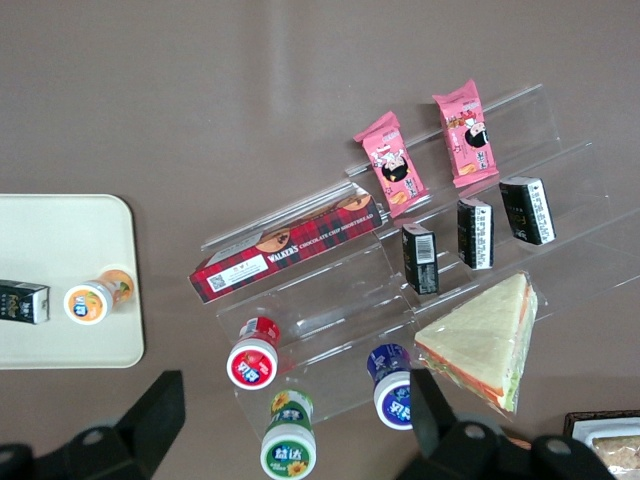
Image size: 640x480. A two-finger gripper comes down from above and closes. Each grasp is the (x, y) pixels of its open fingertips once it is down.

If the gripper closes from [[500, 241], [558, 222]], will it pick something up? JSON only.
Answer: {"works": true}

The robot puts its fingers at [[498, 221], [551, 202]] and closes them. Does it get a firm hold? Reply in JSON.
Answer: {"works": true}

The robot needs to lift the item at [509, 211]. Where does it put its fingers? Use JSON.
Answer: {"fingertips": [[496, 217], [552, 199]]}

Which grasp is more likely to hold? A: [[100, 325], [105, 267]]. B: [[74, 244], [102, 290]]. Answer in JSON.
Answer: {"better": "A", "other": "finger_hits_object"}

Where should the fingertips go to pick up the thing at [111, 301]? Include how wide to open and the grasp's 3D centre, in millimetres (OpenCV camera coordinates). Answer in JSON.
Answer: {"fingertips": [[81, 274], [115, 318]], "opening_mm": 74, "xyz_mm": [-306, 77, 518]}

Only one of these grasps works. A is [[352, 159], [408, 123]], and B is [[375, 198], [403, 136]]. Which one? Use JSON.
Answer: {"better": "A", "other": "blocked"}

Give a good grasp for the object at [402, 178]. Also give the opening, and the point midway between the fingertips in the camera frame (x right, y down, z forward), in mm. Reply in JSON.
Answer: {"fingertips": [[357, 163], [409, 149]], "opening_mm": 72, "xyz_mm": [79, -113, 513]}

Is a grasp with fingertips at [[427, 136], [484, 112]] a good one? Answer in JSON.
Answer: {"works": true}

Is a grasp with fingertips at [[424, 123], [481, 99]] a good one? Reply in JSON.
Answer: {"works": true}

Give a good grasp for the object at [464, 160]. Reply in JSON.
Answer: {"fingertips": [[426, 137], [486, 116]]}

